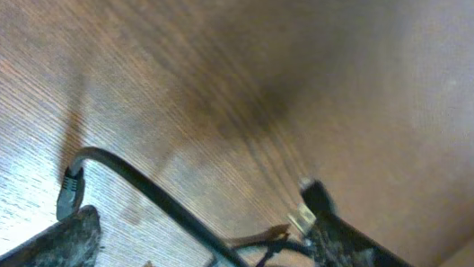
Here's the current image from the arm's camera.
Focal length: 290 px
> How much lateral travel brings the tool tip in line with the metal-tipped plug at (70, 198)?
left: 90 mm
> In the approach direction, what's the distance between the fingertips and the metal-tipped plug at (70, 198)?
75 mm
